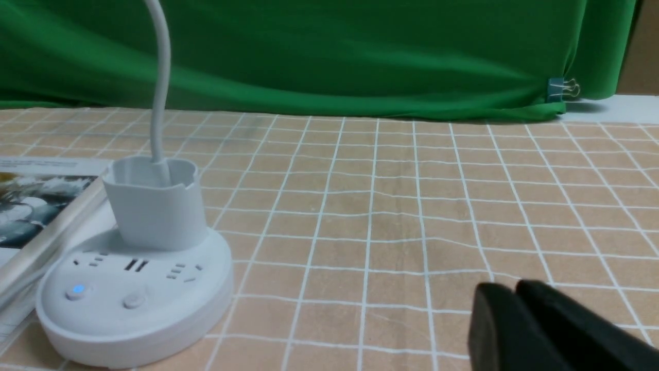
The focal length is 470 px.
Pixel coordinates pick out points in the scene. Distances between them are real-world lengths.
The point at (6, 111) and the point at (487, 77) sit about 69.0cm from each other.
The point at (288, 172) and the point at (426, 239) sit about 18.9cm from each other.
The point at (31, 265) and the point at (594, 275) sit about 44.3cm from each other.
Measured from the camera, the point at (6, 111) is 68.7cm away.
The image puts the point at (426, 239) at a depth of 42.3cm.
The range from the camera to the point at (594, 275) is 37.6cm.
